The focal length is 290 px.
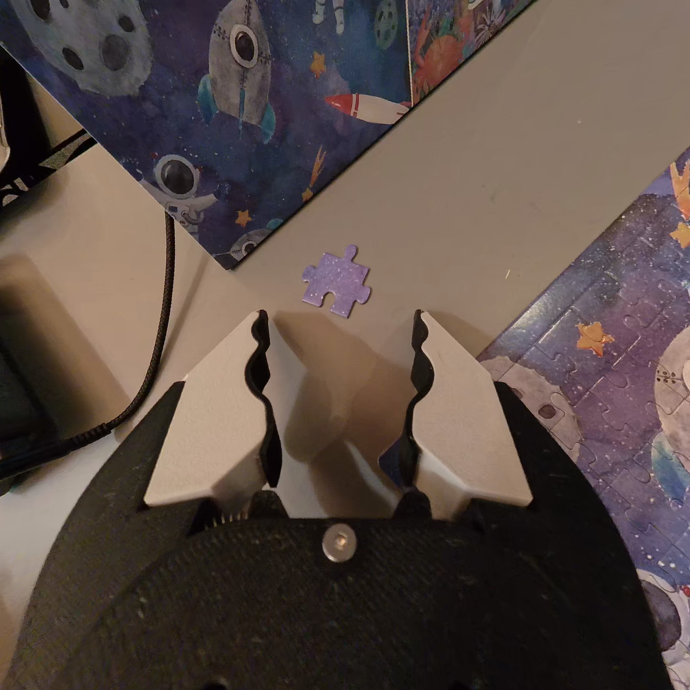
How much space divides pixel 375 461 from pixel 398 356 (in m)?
0.052

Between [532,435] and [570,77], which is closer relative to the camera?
[532,435]

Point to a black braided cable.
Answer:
(165,317)

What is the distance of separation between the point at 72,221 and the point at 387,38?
0.206 metres

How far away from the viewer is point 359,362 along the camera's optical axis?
14.8 cm

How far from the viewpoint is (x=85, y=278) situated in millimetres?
169

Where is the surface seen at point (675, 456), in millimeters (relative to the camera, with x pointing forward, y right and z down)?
(128, 146, 49)

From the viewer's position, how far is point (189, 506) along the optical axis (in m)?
0.059

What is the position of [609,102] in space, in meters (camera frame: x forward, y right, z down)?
(0.170, 0.155, -0.142)

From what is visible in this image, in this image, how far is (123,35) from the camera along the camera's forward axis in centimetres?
8.8

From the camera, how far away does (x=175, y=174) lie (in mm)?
117

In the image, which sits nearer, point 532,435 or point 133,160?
point 532,435

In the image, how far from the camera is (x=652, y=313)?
14.2 cm

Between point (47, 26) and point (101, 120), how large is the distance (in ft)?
0.069

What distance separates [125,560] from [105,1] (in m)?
0.142

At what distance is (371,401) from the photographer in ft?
0.470

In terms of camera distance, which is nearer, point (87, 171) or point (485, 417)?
point (485, 417)

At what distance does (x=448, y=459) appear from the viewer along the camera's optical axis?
0.224 feet
